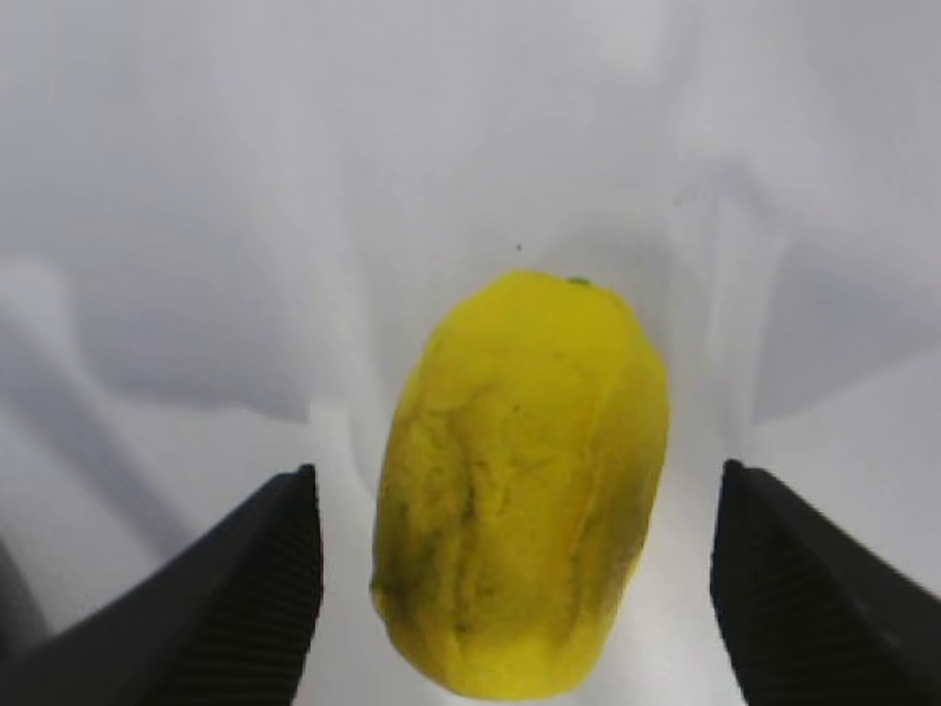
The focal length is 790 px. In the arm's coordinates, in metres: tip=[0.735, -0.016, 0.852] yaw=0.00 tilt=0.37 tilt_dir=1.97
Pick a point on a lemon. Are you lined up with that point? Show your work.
Lemon: pixel (518, 487)
Going straight down, the gripper lands at: (513, 524)
Gap right in the picture ≈ 0.002 m
Gap up in the picture ≈ 0.009 m
Picture right, in the arm's axes = (cos(yaw), sin(yaw)) = (cos(0.00), sin(0.00)) = (1.000, 0.000)
Picture up, in the arm's axes = (-sin(yaw), cos(yaw)) = (0.000, 1.000)
Move = gap right × picture right + gap up × picture up = 0.002 × (1.000, 0.000) + 0.009 × (0.000, 1.000) = (0.002, 0.009) m
New position = tip + move = (0.735, -0.016) + (0.002, 0.009) = (0.737, -0.007) m
Length of the move = √(0.002² + 0.009²) = 0.009 m
Lined up (within 0.02 m)? 0.009 < 0.02, so yes
